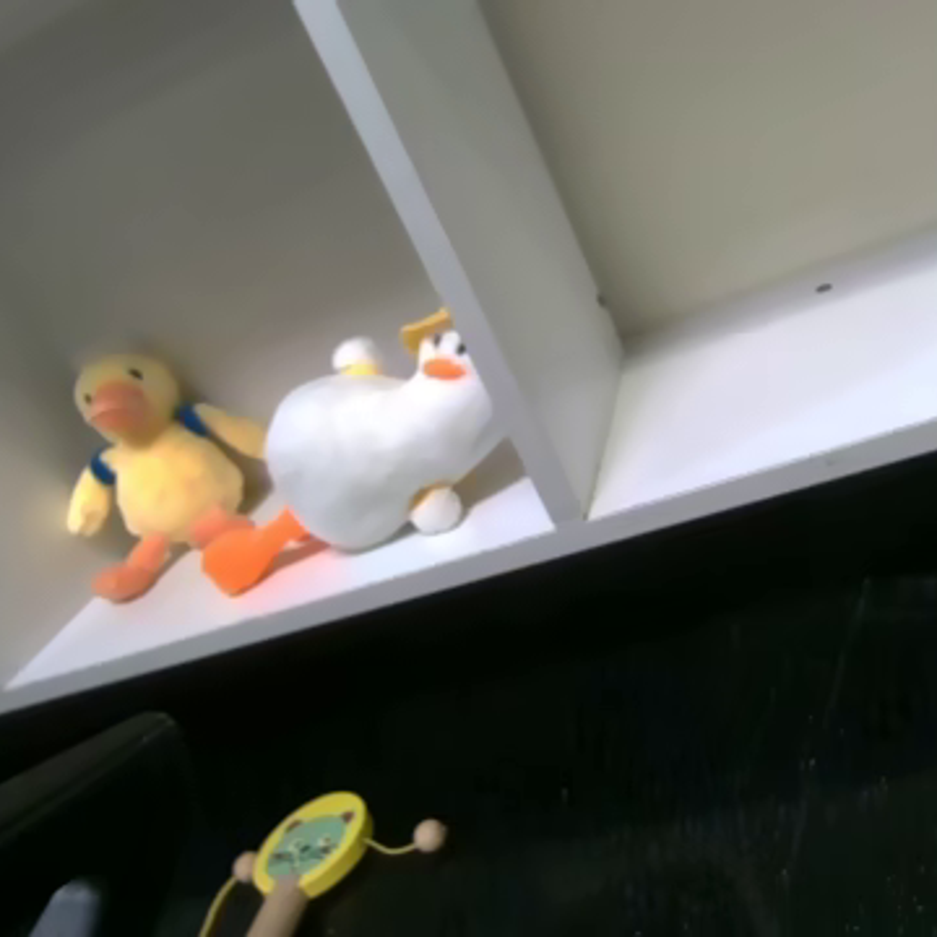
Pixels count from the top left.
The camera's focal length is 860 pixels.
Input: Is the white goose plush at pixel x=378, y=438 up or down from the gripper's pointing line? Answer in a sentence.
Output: Shift down.
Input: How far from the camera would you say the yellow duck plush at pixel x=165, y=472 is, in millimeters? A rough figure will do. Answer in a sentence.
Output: I'd estimate 448 millimeters.
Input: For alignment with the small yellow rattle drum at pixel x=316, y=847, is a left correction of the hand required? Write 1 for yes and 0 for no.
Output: 1
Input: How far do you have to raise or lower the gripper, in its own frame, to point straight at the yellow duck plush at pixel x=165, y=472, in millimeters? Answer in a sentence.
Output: You'd move 134 millimeters down.
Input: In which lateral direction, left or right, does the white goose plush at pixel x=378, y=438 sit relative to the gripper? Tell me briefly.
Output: Left, I think.
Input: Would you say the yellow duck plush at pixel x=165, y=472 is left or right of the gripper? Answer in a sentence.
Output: Pretty sure it's left.
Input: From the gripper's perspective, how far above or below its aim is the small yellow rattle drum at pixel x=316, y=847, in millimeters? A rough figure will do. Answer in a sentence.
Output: It's 215 millimeters down.
